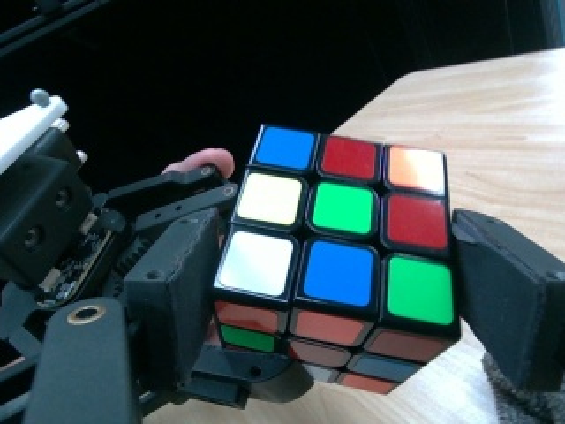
Operator: Compare the depth of pixel x=541, y=366 and the cube near x=339, y=230. Which is farther?
Robot: cube near x=339, y=230
Operator: Estimate depth: pixel x=117, y=325. Give it in metres. Just the number.
Robot: 0.064
Operator: Is pixel x=419, y=352 nearer than 0.2 m to the camera or not? Yes or no?
Robot: Yes
Operator: From the camera, how far is pixel x=177, y=281? Give it in metres. Just the number.
Robot: 0.071
Operator: Of pixel x=332, y=364 and pixel x=530, y=32, which one is farther from the camera?
Robot: pixel x=530, y=32
Operator: Compute the depth of pixel x=519, y=34 in camera coordinates. Give it in metres. Just the number.
Robot: 1.144
